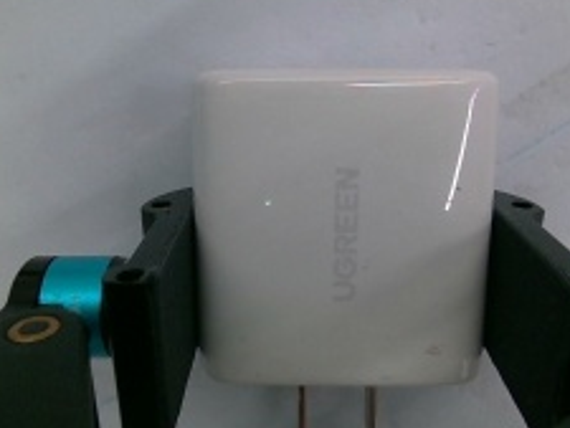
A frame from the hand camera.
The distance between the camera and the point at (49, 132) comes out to 11 cm.
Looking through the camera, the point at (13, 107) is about 11 cm away.
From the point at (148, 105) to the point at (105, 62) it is 1 cm.
